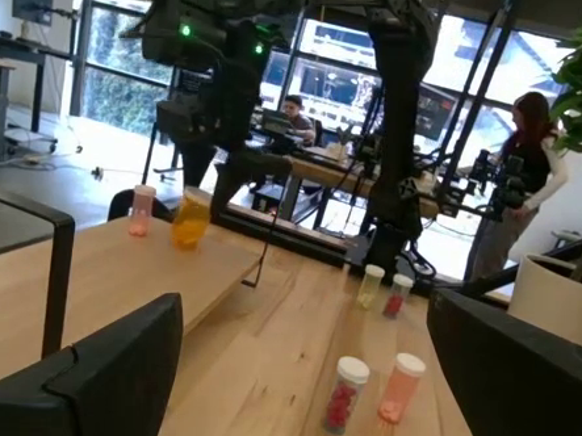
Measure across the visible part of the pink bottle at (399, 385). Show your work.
Actual span ≈ 6.6 cm
Edge pixels: (383, 418), (414, 356)
Apparent span = √((414 − 383)² + (418 − 356)²) = 69 px
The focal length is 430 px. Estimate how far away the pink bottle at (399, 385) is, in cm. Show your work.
Depth = focal length × actual span ÷ apparent span = 430 × 6.6 ÷ 69 = 41.1 cm
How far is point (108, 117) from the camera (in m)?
4.02
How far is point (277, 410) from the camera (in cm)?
37.0
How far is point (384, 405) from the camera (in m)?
0.40
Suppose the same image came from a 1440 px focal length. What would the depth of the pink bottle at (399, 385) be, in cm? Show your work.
Depth = focal length × actual span ÷ apparent span = 1440 × 6.6 ÷ 69 = 137.7 cm
